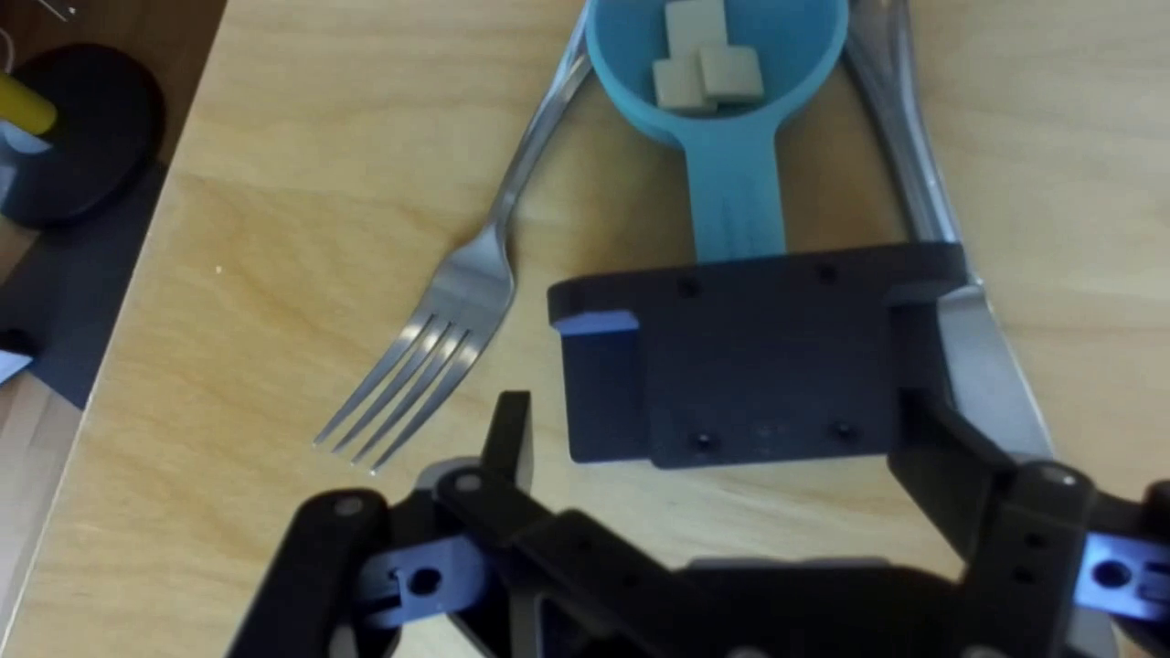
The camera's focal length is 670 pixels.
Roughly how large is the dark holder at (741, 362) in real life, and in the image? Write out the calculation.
Real span ≈ 9.1 cm
Edges: (565, 381), (939, 344)
Apparent span = √((939 − 565)² + (381 − 344)²) = 376 px
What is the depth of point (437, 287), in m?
0.21
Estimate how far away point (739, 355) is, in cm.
14.2
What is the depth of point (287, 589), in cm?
8.9
